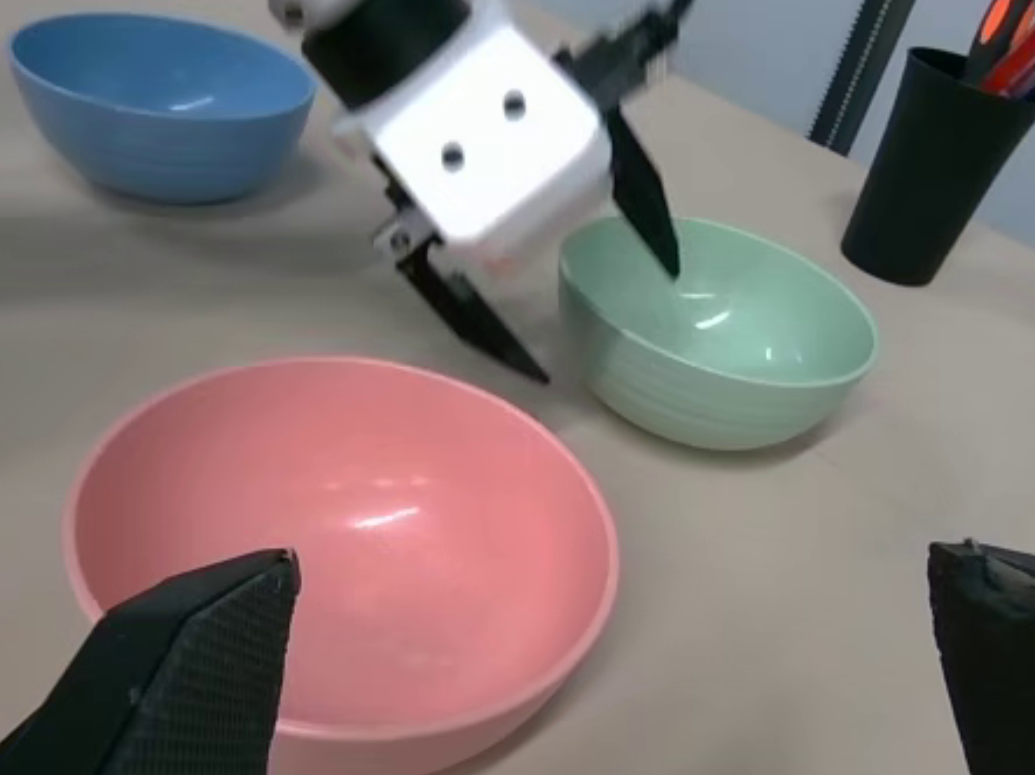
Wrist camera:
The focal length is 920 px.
(1) how far away is the blue bowl at pixel [150, 129] from the camera in this shot
Use cm. Format: JSON
Solution: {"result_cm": 37.3}
(2) The green bowl at pixel [716, 337] — depth? Use cm. Format: JSON
Solution: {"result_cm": 40.2}
(3) How wide is the green bowl at pixel [716, 337], so I know how far to open the claw? Use cm. Format: JSON
Solution: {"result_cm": 12.3}
